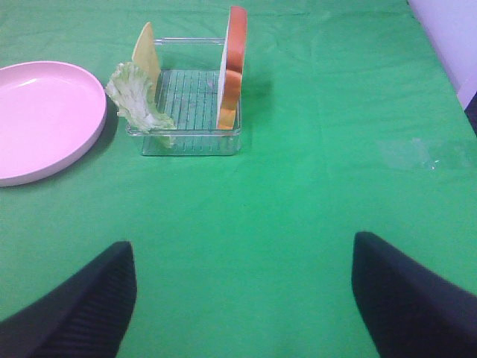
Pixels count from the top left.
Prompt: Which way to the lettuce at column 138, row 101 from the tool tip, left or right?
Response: Left.

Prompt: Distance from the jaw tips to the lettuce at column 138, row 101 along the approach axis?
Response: 34cm.

